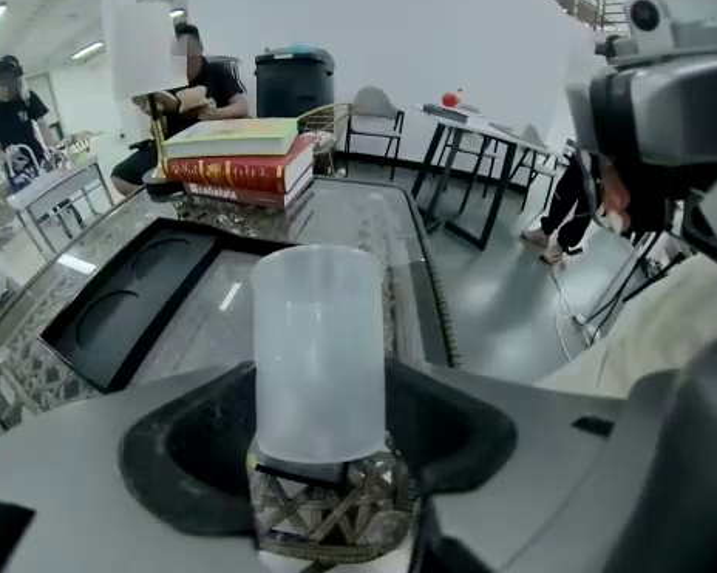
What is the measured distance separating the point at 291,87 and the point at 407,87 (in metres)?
1.173

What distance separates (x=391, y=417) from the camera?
0.090 m

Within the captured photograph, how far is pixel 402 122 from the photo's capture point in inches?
72.51

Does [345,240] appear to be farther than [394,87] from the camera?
No

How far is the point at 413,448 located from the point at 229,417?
0.210 feet

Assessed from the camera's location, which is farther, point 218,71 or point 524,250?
point 524,250

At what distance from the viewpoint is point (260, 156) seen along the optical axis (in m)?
0.323

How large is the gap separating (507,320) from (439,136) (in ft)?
3.770

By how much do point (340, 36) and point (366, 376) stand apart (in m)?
2.553

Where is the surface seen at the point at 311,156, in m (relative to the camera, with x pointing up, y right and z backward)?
(0.262, -0.089, -0.418)

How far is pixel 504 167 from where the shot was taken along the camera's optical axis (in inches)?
45.02

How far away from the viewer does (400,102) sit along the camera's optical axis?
1842 millimetres

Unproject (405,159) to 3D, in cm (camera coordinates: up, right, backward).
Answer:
(131.6, 54.0, -226.5)

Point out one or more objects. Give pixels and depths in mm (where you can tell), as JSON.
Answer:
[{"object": "black tray", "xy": [149, 283], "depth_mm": 195}, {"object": "translucent cup", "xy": [319, 343], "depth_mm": 81}, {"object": "lattice-patterned band", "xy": [331, 513]}]

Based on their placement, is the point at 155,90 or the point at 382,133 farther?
the point at 382,133

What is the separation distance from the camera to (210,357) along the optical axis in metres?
0.183

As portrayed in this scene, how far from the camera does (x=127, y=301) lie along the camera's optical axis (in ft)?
0.570

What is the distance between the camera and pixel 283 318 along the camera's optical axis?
3.29 inches
